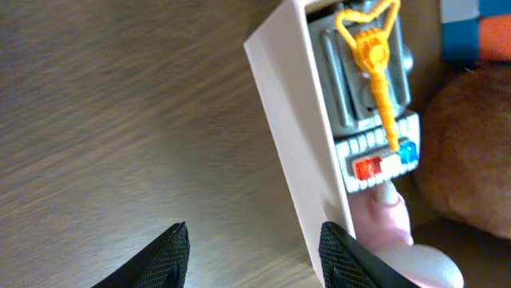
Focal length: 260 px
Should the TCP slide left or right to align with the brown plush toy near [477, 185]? right
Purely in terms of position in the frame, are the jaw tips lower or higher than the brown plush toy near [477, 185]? lower
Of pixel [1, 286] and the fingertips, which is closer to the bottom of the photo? pixel [1, 286]
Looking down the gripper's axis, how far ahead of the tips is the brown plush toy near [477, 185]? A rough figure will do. 5 cm
